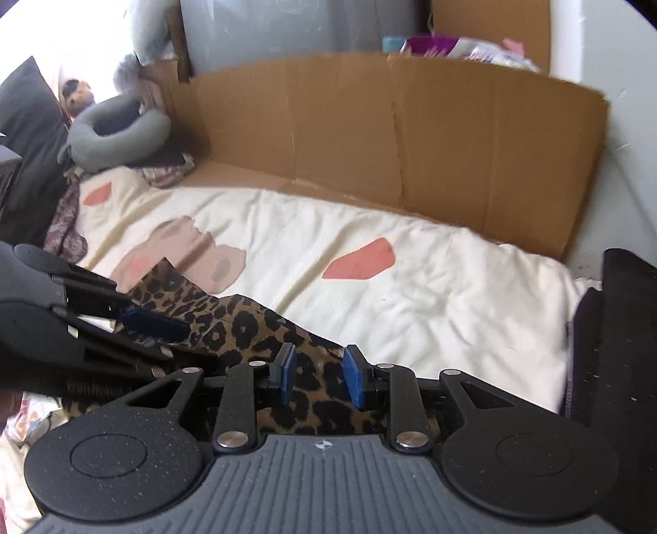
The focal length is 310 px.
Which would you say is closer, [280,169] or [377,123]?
[377,123]

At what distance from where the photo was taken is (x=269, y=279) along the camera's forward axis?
31.3 centimetres

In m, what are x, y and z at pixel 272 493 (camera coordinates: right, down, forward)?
(-0.009, 0.036, 0.042)

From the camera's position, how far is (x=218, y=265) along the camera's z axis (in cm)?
33.6

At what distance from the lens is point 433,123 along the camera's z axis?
28.8cm

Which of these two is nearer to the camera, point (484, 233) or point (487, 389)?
point (487, 389)

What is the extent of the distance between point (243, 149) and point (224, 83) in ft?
0.485

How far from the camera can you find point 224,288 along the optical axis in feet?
1.010

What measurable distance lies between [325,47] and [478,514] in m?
0.523

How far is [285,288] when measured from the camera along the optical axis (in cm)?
30.1

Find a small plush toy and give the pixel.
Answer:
(78, 96)

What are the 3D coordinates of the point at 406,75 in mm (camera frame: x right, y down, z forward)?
(84, -216, 262)

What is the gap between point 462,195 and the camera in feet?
1.087

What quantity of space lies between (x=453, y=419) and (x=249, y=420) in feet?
0.163

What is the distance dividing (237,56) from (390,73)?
1.183 feet

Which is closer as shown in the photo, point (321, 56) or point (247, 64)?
point (321, 56)

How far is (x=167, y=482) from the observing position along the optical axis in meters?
0.040

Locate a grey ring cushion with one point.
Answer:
[120,134]

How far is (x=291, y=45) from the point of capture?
390 millimetres
